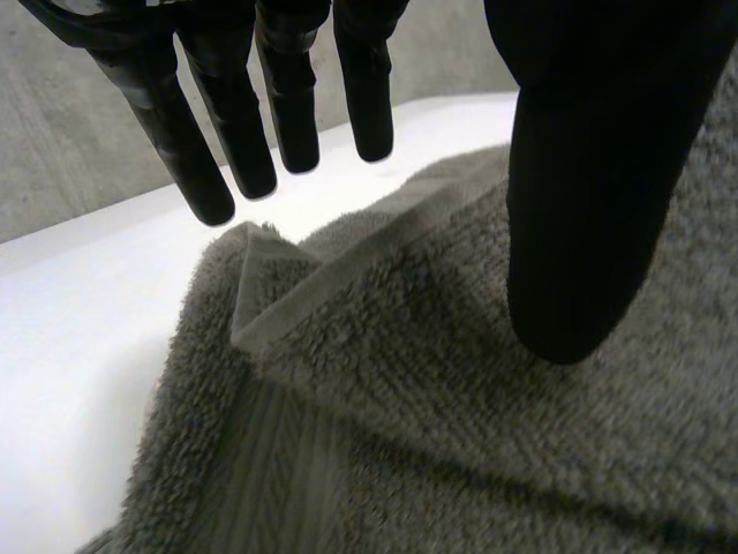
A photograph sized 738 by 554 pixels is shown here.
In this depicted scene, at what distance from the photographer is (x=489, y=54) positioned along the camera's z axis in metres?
1.065

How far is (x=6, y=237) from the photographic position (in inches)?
20.50

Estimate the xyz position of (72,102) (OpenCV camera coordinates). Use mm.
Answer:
(-356, -213, 535)

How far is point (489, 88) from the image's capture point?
1.095m

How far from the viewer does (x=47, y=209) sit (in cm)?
54.2

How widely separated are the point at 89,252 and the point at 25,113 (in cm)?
22.1

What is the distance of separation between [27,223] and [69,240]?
4.20 inches

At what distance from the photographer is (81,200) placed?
0.564 meters

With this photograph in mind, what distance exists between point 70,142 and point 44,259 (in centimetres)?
18.8

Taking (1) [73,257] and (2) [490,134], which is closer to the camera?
(1) [73,257]

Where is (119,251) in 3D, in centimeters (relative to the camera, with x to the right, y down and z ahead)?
(-22.9, -2.7, 41.1)

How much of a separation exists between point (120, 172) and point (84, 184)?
0.148 feet

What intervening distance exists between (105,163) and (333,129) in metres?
0.359

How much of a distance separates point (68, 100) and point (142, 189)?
129mm

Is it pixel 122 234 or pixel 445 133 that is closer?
pixel 122 234

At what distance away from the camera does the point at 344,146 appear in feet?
2.072

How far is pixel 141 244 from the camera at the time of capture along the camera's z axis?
1.364 ft

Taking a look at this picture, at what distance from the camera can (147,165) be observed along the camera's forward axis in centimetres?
60.7

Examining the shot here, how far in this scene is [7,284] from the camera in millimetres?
393

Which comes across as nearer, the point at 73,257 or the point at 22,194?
the point at 73,257

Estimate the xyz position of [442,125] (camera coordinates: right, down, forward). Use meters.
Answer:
(0.100, -0.216, 0.627)
